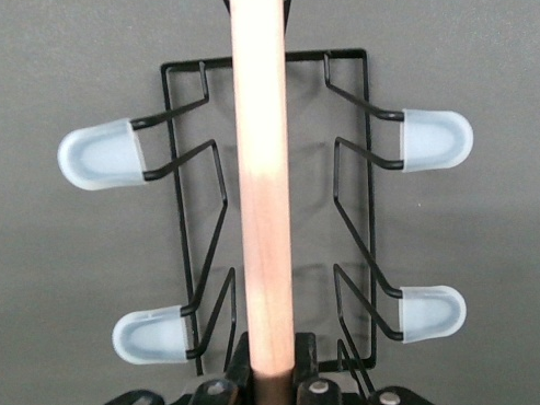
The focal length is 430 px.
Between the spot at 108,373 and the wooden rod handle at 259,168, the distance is 28 cm.
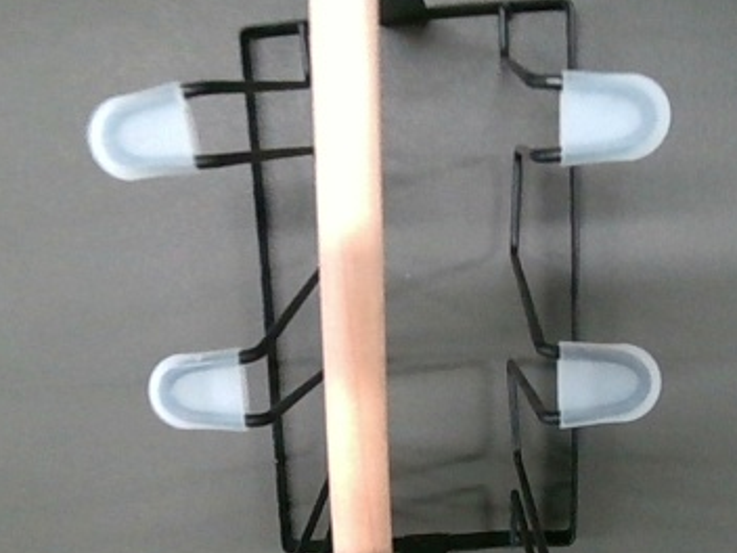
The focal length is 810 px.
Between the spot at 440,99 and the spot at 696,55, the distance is 10 cm.
